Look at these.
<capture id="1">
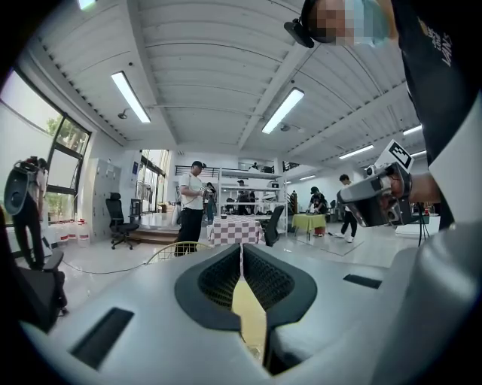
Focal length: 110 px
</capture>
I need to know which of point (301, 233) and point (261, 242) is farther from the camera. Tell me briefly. Point (301, 233) is the more distant one.
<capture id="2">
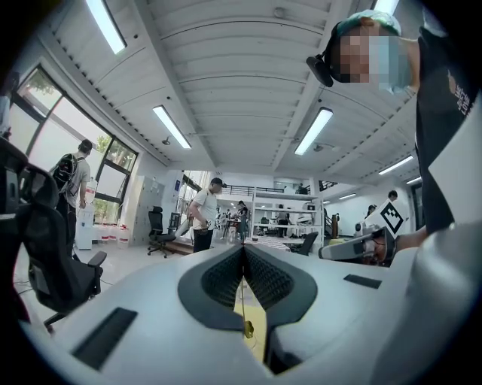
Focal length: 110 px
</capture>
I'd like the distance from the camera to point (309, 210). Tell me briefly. Its depth is about 3.12 m.
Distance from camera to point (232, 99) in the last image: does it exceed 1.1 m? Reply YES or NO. YES
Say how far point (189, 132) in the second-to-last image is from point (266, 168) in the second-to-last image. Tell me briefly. 2.66 m or so.
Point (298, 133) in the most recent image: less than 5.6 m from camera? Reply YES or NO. YES
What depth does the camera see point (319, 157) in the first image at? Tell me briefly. 4.52 m, roughly.
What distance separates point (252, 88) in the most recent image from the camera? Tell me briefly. 1.45 m, roughly.
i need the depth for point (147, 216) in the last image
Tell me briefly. Roughly 2.68 m.
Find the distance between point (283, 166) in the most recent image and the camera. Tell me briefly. Its depth is about 4.00 m.
